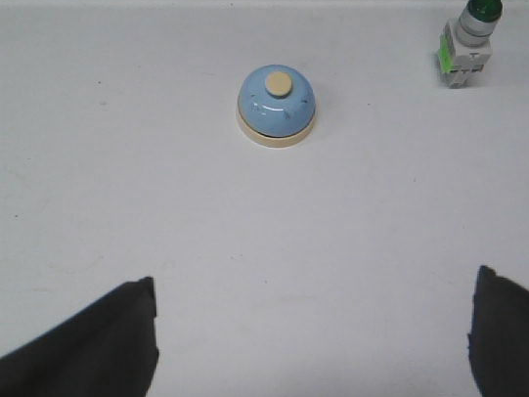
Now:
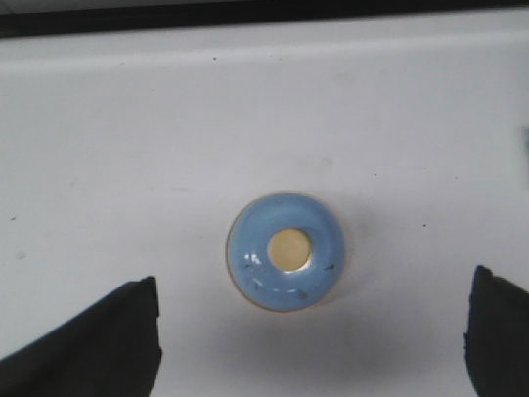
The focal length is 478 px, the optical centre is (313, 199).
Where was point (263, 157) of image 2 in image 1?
[262, 59]
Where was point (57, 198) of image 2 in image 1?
[126, 70]
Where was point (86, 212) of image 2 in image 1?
[145, 80]
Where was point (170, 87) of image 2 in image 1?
[203, 17]
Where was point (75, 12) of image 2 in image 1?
out of view
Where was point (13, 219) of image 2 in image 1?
[97, 80]
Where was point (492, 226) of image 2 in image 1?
[413, 107]
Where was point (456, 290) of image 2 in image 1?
[389, 142]
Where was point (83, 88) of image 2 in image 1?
[148, 13]
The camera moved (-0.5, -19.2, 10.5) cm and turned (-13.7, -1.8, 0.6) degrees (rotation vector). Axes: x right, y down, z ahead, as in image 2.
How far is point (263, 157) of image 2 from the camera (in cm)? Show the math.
In image 1: (262, 59)
Lens distortion: small
Without the rotation = (262, 59) rotated by (13.7, 1.8, -0.6) degrees = (270, -76)
Shift in y = -76 - 157 = -233 px
Pixels from centre = -76 - 199 = -275 px
Depth = (focal length * move down - pixels from centre * move ahead) / shift = (478 * (-19.2) - (-275) * 10.5) / (-233) = (-9177.6 - (-2887.5)) / (-233) = -6290.1 / (-233) = 27.0 cm
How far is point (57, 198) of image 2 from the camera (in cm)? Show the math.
In image 1: (126, 70)
Lens distortion: small
Without the rotation = (126, 70) rotated by (13.7, 1.8, -0.6) degrees = (123, -59)
Shift in y = -59 - 198 = -257 px
Pixels from centre = -59 - 199 = -258 px
Depth = (focal length * move down - pixels from centre * move ahead) / shift = (478 * (-19.2) - (-258) * 10.5) / (-257) = (-9177.6 - (-2709)) / (-257) = -6468.6 / (-257) = 25.2 cm
